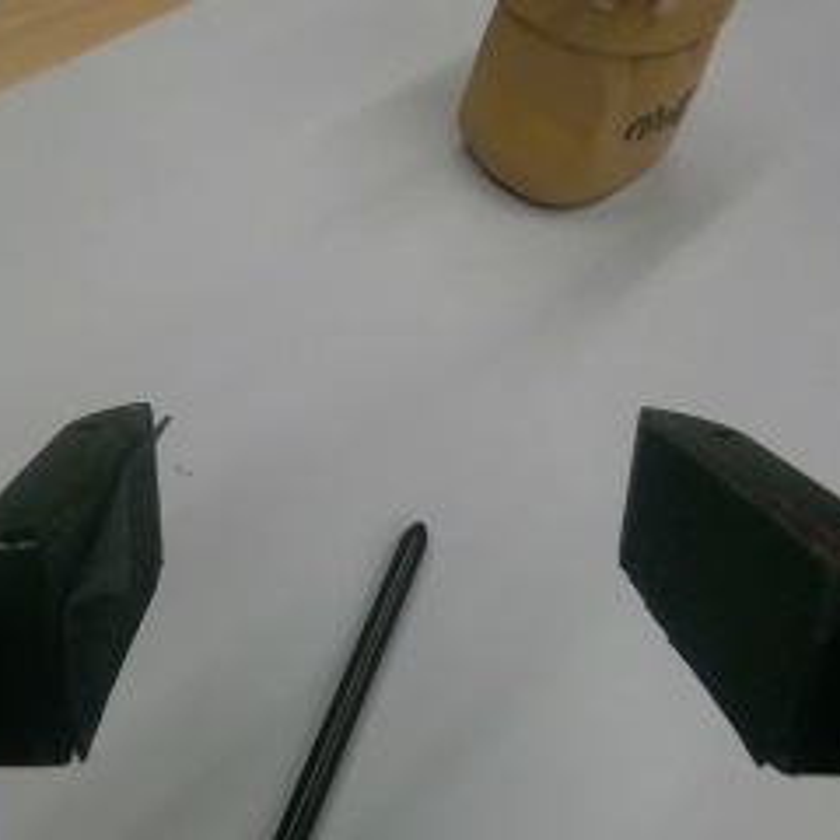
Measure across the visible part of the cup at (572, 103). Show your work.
Actual size ≈ 7.8 cm
Edges: (463, 103), (691, 103)
Size in the image = 691 − 463 = 228 px
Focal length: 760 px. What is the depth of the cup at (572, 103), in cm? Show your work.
Distance = focal length × actual size ÷ size in the image = 760 × 7.8 ÷ 228 = 26.0 cm
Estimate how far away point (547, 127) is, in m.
0.255
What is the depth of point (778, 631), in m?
0.073
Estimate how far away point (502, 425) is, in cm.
23.2
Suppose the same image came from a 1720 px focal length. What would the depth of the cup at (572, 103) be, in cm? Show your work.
Distance = focal length × actual size ÷ size in the image = 1720 × 7.8 ÷ 228 = 58.8 cm
